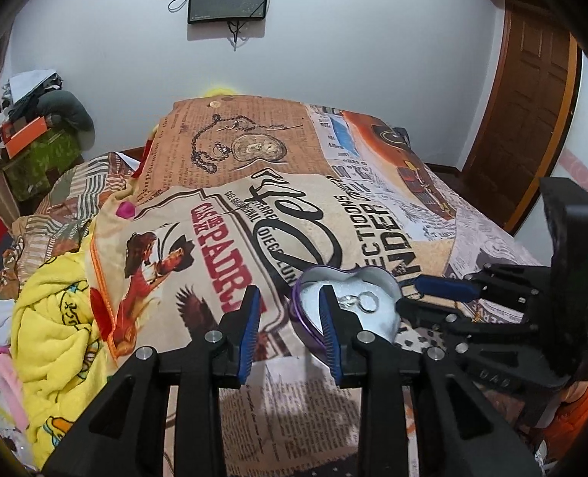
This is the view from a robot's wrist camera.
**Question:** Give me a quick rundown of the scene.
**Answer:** It's a bedroom-like space with a bed or similar surface covered in a printed blanket with birds and large lettering. A purple-rimmed, white-lined container with small metallic items sits on it near the black gripper. Piles of fabric, including a bright yellow one, are on the left, with a pale wall and a brown door behind.

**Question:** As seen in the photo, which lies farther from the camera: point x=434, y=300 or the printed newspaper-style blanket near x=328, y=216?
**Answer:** The printed newspaper-style blanket near x=328, y=216

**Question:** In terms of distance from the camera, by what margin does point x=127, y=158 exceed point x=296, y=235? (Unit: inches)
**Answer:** 15.4 inches

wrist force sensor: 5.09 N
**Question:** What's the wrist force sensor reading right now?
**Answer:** 5.09 N

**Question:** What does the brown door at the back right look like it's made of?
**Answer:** It looks like it's made of wood.

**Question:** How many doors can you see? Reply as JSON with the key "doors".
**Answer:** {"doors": 1}

